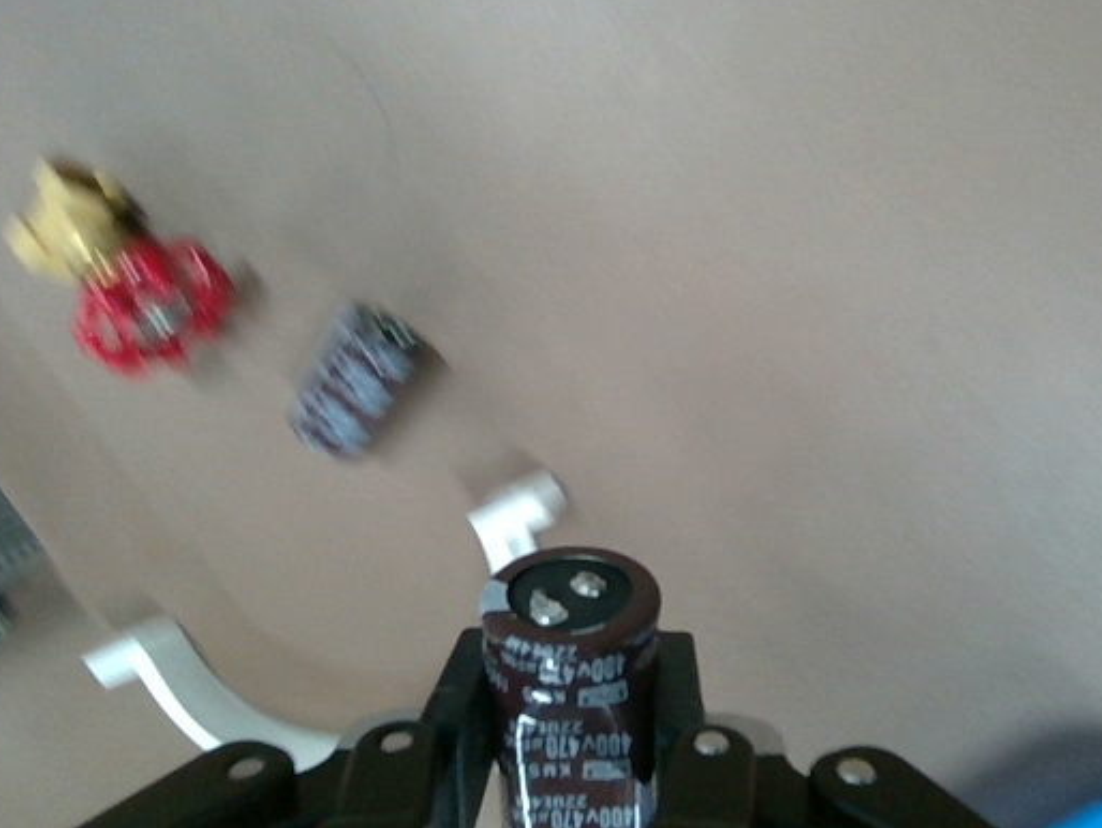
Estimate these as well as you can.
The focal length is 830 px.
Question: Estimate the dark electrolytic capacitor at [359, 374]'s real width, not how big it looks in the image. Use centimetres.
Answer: 2.9 cm

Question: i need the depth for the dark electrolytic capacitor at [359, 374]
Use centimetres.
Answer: 27.4 cm

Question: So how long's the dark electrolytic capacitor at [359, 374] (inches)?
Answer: 2.0 in

